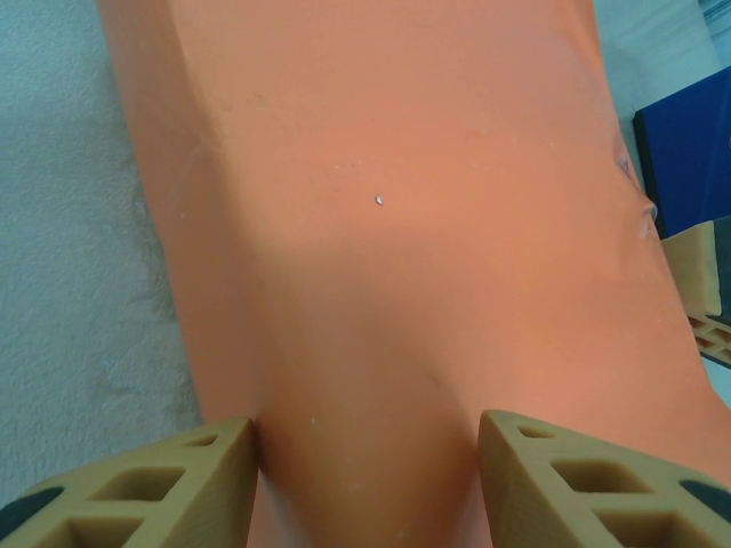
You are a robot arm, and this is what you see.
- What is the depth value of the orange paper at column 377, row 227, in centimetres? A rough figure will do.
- 10 cm
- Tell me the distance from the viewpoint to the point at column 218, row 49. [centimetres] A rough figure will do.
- 9 cm
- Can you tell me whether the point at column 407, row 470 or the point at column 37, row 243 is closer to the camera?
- the point at column 407, row 470
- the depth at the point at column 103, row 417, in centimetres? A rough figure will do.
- 12 cm
